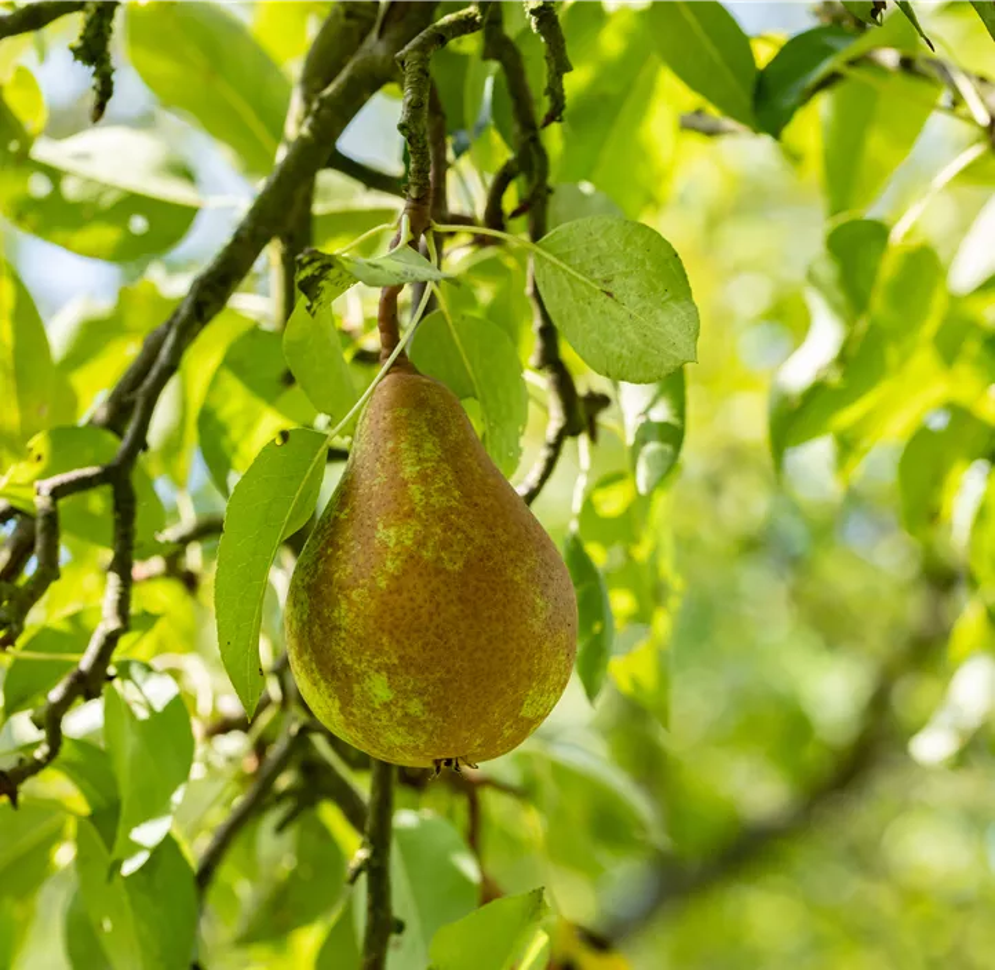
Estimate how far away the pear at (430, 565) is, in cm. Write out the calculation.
Endpoints: (410, 364), (410, 766)
True size ≈ 8.5 cm
Size in the image = 766 − 364 = 402 px
Focal length ≈ 3460 px
Distance from the camera = focal length × true size / size in the image = 3460 × 8.5 / 402 = 73.2 cm
